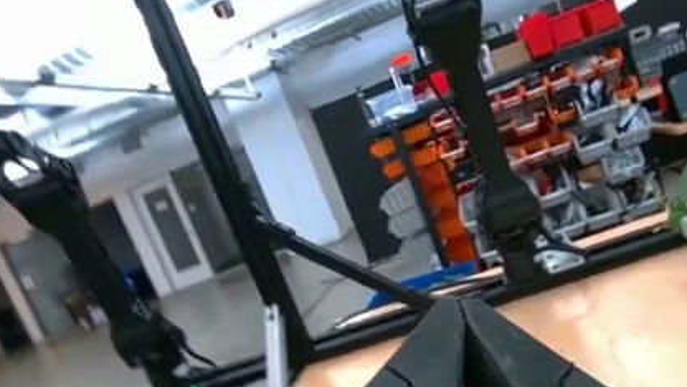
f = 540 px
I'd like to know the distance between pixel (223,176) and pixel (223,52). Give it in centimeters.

Approximately 446.2 cm.

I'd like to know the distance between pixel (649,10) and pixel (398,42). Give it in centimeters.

Approximately 220.4 cm.

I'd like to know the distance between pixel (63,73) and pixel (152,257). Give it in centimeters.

Approximately 176.3 cm.

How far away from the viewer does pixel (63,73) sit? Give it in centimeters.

Approximately 451.0 cm.

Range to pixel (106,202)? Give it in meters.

Approximately 5.360 m.

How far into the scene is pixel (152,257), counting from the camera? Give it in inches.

Approximately 208.0 in.

